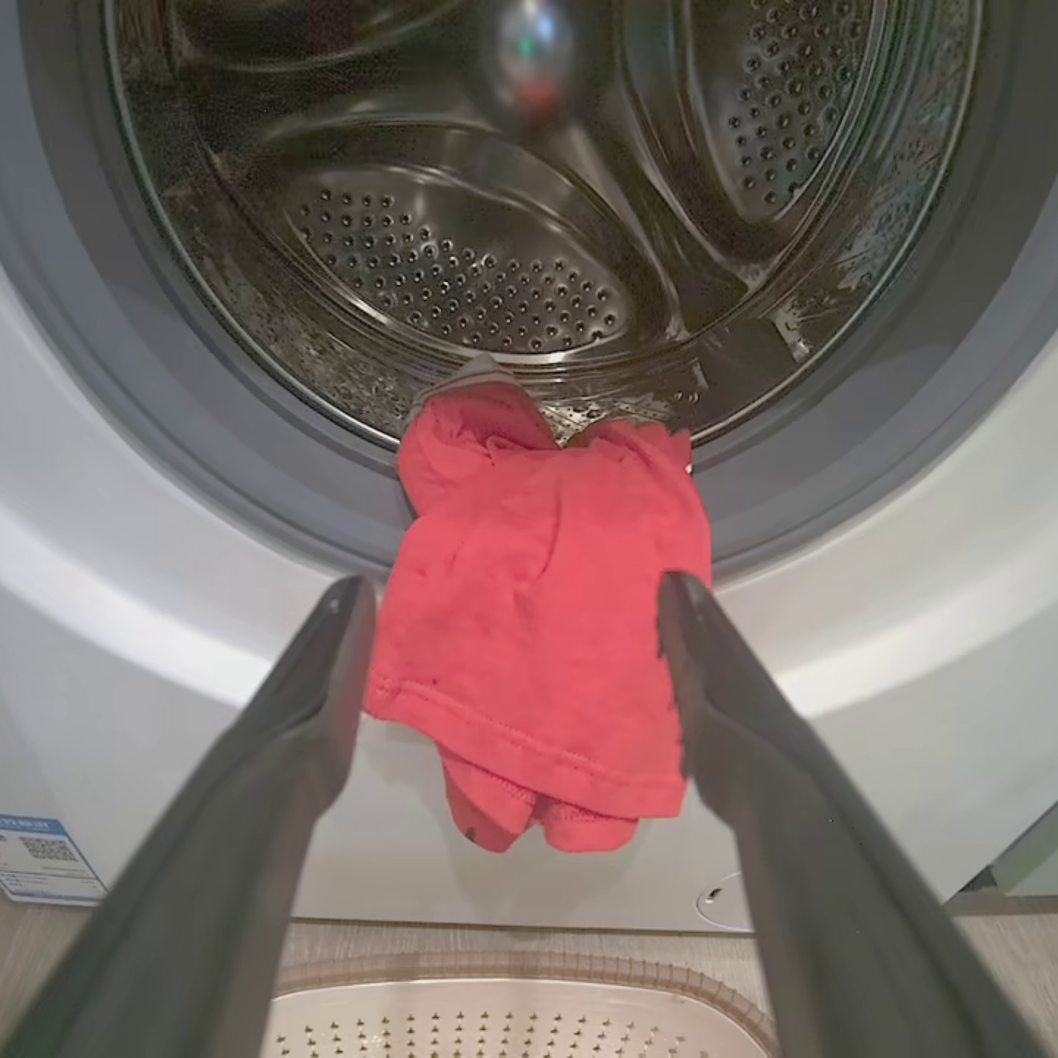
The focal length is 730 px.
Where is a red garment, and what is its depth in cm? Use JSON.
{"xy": [517, 666], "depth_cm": 27.1}
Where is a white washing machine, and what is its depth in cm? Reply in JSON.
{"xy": [1041, 438], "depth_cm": 25.1}
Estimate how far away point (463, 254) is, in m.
0.567
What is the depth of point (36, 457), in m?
0.254
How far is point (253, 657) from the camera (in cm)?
31.8
